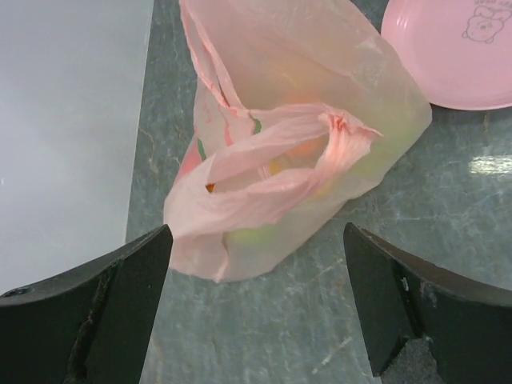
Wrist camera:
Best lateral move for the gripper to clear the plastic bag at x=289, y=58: left.
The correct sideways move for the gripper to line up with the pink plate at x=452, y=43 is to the right.
